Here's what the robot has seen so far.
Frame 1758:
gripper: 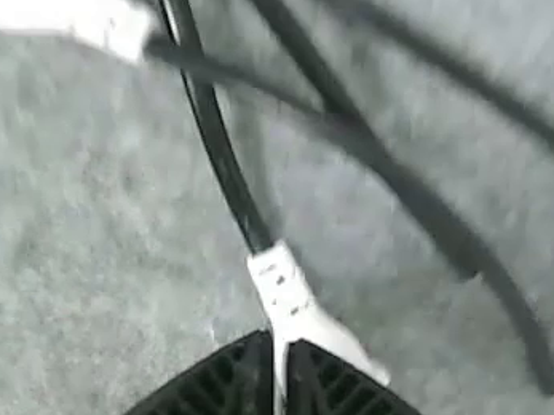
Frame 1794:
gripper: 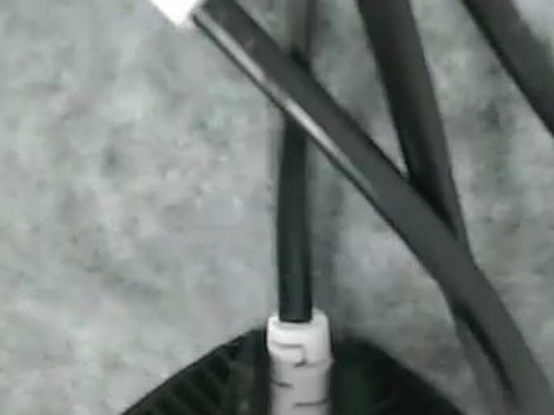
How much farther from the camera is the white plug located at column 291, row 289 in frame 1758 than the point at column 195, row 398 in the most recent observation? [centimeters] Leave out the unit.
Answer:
5.3
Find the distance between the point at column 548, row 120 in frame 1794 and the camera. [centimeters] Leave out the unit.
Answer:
9.9
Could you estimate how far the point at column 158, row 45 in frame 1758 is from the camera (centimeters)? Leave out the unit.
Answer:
14.3
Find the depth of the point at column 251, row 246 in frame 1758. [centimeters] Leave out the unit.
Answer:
15.9
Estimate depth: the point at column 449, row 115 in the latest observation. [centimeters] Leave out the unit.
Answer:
10.4
